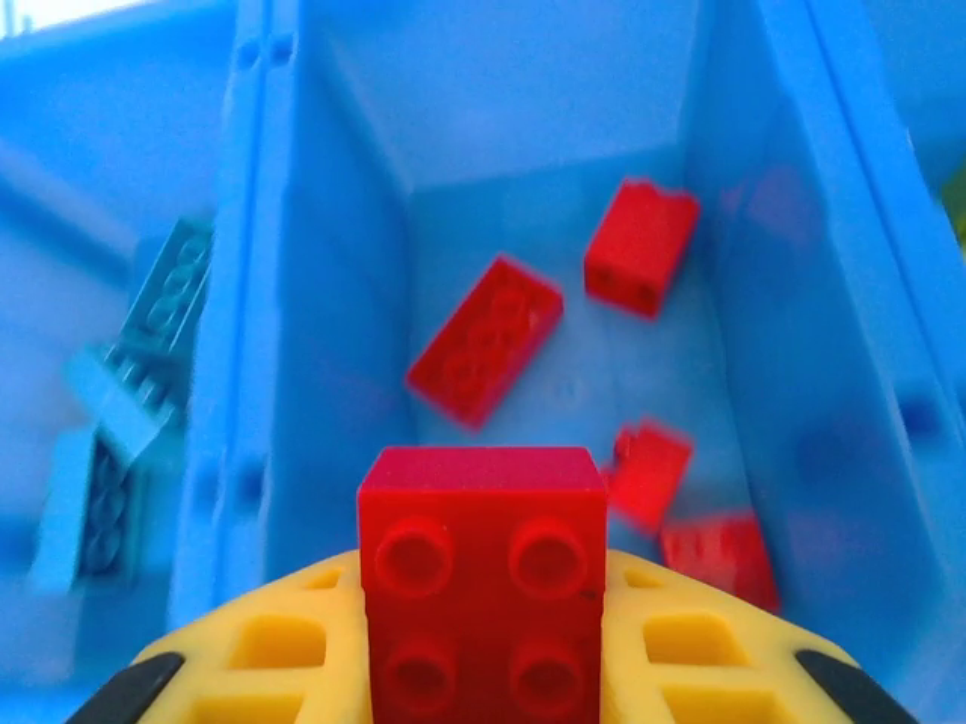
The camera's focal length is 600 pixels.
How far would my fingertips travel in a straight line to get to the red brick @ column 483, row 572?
1.2 inches
